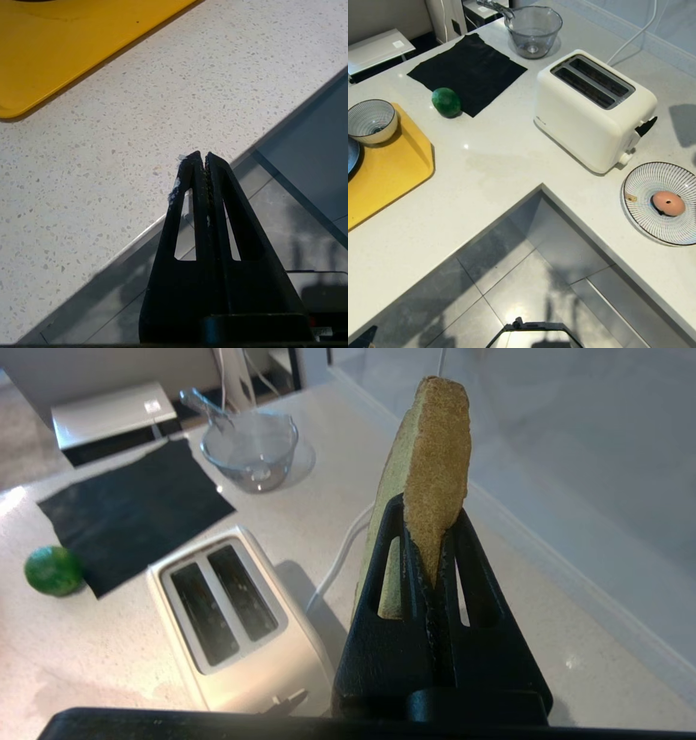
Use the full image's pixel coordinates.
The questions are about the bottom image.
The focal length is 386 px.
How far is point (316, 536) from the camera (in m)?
0.684
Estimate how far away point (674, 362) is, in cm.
37.3
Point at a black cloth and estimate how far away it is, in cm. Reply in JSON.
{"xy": [131, 509], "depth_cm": 71.4}
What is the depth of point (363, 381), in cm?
86.9
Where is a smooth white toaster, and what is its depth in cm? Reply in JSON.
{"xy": [230, 621], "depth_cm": 40.5}
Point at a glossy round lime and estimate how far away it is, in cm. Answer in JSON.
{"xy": [53, 569], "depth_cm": 56.7}
